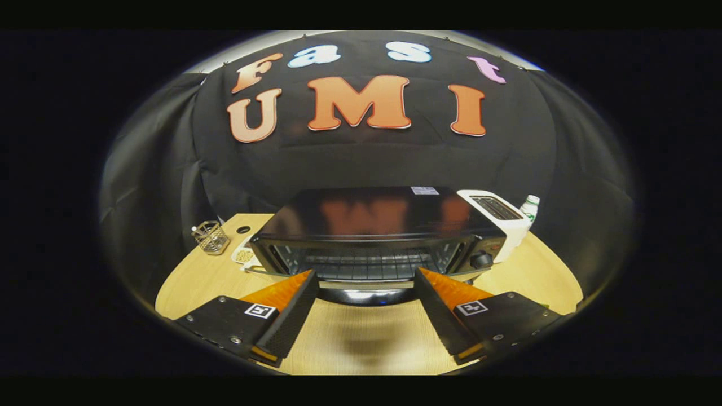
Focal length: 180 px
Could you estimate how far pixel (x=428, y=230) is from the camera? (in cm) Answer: Around 23.6 centimeters.
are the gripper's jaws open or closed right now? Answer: the jaws are open, with a gap between them.
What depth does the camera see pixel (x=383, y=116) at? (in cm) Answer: The depth is 56.8 centimeters.
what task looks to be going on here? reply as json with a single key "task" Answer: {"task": "reaching toward the toaster oven with the gripper"}
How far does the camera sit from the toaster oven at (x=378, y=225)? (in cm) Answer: Approximately 25.3 centimeters.
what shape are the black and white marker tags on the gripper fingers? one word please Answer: square
